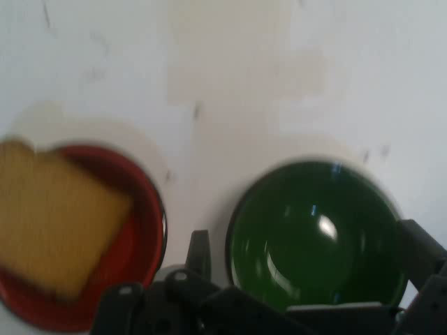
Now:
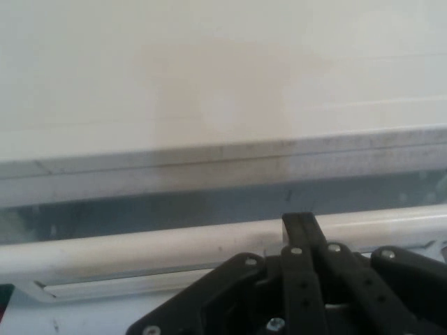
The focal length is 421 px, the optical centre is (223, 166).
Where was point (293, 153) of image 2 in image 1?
out of view
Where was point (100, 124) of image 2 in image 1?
out of view
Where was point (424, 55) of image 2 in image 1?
out of view
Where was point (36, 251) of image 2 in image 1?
out of view
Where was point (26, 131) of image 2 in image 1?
out of view
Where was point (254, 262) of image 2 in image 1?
moved
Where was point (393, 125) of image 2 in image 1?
out of view
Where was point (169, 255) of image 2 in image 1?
out of view
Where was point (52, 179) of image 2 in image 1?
out of view
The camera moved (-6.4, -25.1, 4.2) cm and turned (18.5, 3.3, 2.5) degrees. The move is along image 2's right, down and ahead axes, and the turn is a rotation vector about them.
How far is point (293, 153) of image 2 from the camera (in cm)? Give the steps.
Match in image 1: out of view, so can't triangulate
Depth ≈ 24.2 cm
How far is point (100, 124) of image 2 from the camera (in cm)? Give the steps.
Match in image 1: out of view, so can't triangulate
Depth ≈ 23.1 cm
